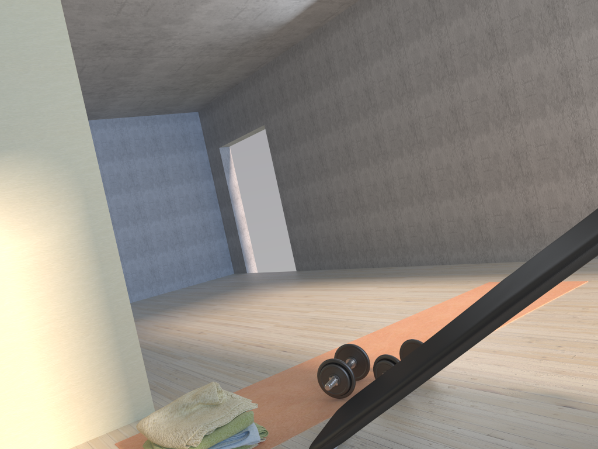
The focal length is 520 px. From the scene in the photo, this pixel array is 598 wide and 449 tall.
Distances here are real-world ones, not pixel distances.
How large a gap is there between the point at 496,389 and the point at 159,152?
23.3 ft

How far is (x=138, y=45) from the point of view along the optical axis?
516 centimetres

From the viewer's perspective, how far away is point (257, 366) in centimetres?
298

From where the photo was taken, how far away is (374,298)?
4.17 meters

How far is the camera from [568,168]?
12.8 feet

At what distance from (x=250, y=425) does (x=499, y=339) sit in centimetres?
132

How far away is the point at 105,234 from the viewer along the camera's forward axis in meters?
2.52

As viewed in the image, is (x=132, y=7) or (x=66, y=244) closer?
(x=66, y=244)

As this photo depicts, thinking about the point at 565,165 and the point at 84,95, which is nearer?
the point at 565,165

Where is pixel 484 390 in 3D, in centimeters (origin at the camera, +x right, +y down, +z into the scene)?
(72, 64, 199)

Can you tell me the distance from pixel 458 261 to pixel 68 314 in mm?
3578

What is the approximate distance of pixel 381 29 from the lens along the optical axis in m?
5.09

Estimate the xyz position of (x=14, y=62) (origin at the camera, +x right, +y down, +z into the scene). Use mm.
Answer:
(-1301, -741, 2367)

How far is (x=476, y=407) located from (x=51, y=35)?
8.10 ft

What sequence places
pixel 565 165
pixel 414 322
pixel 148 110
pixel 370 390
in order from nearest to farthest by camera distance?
1. pixel 370 390
2. pixel 414 322
3. pixel 565 165
4. pixel 148 110

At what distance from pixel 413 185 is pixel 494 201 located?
91cm

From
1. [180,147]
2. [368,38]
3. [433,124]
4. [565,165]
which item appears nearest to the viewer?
[565,165]

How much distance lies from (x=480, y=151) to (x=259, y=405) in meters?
3.10

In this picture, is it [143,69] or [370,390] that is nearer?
[370,390]

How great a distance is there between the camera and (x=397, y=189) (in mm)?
5334

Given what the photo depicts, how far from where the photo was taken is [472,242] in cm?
471

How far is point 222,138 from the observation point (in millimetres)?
8124

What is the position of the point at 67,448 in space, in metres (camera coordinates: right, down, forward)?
(-1.04, 1.01, 2.34)
